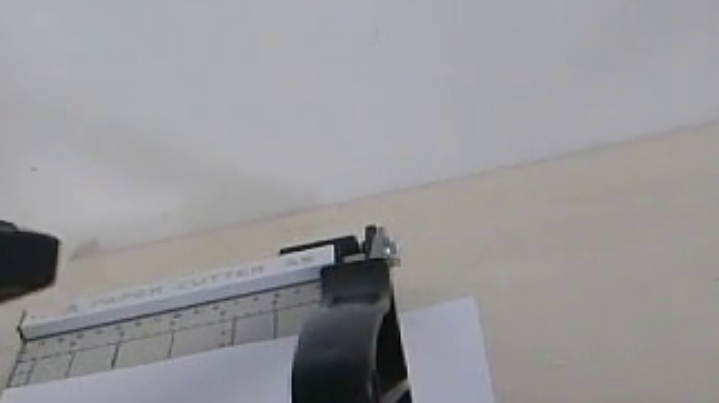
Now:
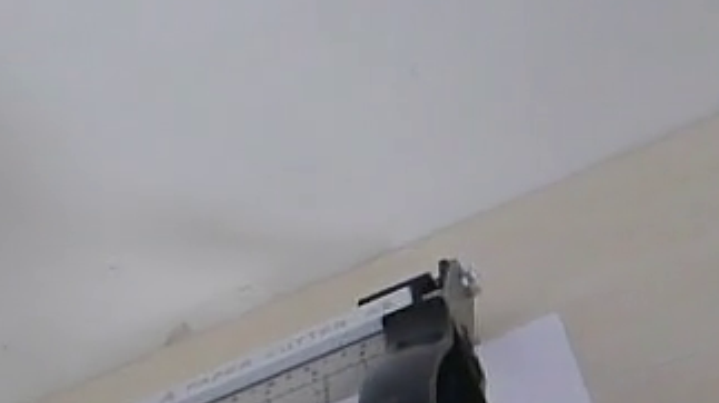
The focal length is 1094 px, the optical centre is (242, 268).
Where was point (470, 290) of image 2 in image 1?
[390, 260]
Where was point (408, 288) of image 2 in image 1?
[332, 246]
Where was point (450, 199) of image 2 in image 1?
[385, 168]
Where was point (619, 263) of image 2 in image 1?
[537, 263]
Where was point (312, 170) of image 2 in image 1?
[256, 110]
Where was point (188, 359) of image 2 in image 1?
[93, 275]
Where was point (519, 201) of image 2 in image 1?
[451, 183]
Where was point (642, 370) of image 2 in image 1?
[541, 369]
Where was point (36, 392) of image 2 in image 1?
out of view
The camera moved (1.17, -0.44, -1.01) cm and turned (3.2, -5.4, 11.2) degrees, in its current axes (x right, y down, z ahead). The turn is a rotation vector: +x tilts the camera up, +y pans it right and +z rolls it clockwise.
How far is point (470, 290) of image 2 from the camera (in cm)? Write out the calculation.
Same point in image 1: (390, 260)
Lens distortion: small
Corrected for the turn = (390, 260) rotated by (-3.2, 5.4, -11.2) degrees = (498, 282)
Shift in x = 498 − 470 = 28 px
Pixels from centre = 498 − 242 = 256 px
Depth = (focal length × move right − pixels from centre × move ahead) ÷ shift = (1094 × 1.17 − 256 × (-1.01)) ÷ 28 = (1279.98 − (-258.56)) ÷ 28 = 1538.54 ÷ 28 = 54.9 cm
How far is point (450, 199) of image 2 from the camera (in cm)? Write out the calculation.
Same point in image 1: (385, 168)
Lens distortion: small
Corrected for the turn = (385, 168) rotated by (-3.2, 5.4, -11.2) degrees = (473, 192)
Shift in x = 473 − 450 = 23 px
Pixels from centre = 473 − 242 = 231 px
Depth = (focal length × move right − pixels from centre × move ahead) ÷ shift = (1094 × 1.17 − 231 × (-1.01)) ÷ 23 = (1279.98 − (-233.31)) ÷ 23 = 1513.29 ÷ 23 = 65.8 cm
